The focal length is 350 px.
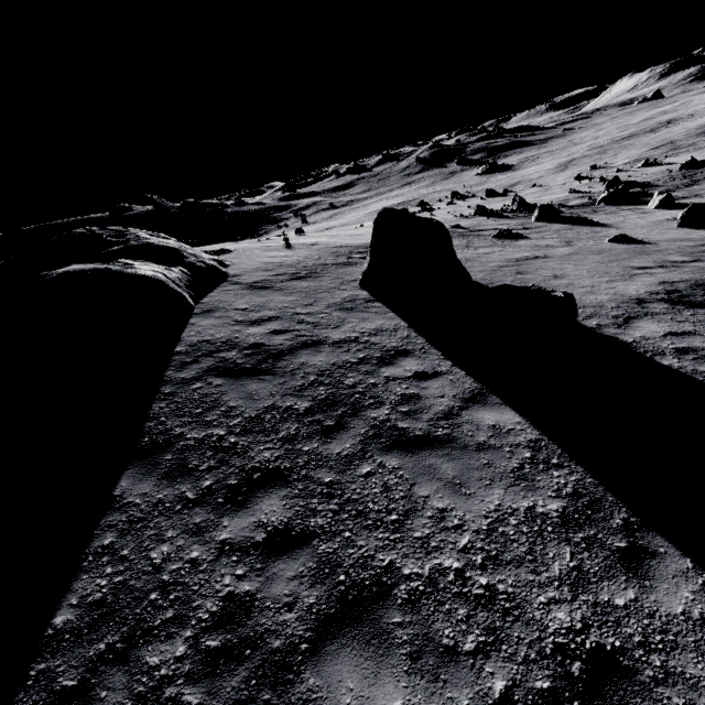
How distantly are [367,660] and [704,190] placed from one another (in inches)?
1554

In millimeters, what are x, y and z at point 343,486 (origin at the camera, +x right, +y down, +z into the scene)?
(-134, 1918, 5051)

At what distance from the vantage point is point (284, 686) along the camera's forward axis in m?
3.24

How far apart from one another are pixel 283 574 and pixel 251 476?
1.58m

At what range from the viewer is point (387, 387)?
22.9ft

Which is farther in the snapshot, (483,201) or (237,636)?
(483,201)

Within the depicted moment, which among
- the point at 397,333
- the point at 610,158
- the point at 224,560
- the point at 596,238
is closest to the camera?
the point at 224,560

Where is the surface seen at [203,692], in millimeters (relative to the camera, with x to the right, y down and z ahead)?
(-1384, 3152, 3270)

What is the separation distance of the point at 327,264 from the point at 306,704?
14.4 meters

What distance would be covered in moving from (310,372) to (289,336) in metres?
1.91

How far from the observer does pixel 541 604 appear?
11.7 ft

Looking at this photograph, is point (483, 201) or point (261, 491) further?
point (483, 201)

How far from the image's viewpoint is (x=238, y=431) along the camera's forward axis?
6.15 metres

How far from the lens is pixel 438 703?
119 inches

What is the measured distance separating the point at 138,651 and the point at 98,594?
0.93 metres

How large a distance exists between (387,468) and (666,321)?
8.19 metres

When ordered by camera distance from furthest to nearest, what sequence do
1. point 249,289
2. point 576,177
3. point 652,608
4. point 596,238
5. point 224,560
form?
point 576,177 → point 596,238 → point 249,289 → point 224,560 → point 652,608

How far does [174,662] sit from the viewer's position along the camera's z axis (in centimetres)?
347

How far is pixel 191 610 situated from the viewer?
3.84 meters

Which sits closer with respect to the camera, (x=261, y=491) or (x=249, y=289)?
(x=261, y=491)

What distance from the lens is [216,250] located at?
63.0ft

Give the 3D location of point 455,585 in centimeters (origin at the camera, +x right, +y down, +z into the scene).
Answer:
(111, 251, 380)

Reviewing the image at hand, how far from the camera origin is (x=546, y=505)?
4.50 meters
